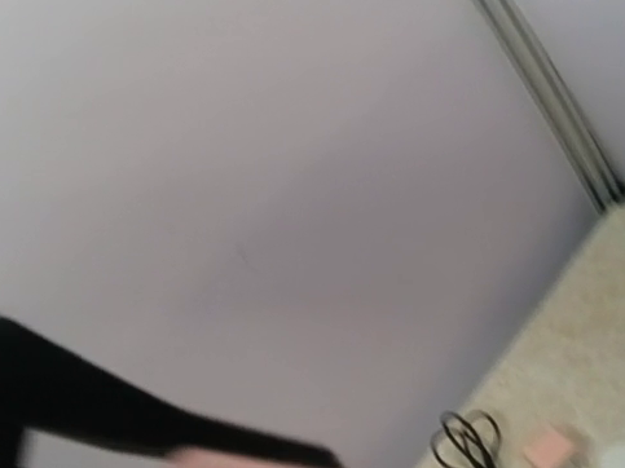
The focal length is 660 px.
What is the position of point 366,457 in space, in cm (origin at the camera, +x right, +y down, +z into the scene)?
(6.0, 24.8, 70.8)

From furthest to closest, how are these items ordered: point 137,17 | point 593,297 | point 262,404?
point 593,297 → point 262,404 → point 137,17

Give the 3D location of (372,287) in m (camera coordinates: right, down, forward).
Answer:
(0.063, 0.057, 0.695)

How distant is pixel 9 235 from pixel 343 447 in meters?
0.40

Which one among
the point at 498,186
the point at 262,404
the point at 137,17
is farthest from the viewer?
the point at 498,186

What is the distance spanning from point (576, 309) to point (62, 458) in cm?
55.6

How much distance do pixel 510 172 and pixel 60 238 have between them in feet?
1.68

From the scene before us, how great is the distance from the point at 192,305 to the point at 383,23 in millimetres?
350

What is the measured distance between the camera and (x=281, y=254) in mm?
645

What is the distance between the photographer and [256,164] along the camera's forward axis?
627 millimetres

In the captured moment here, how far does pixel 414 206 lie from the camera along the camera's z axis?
0.71m

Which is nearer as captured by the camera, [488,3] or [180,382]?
[180,382]

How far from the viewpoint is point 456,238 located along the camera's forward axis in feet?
2.43

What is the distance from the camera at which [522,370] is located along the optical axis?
0.69m

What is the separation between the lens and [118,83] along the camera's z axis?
1.842 feet

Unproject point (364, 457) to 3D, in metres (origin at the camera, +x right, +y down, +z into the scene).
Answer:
(0.057, 0.247, 0.707)

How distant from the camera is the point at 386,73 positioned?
2.241 feet

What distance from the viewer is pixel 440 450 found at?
26.83 inches

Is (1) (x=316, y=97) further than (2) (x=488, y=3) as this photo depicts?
No

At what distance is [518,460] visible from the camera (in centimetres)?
60.2

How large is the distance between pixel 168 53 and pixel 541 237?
50.2cm

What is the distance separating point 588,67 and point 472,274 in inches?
10.90
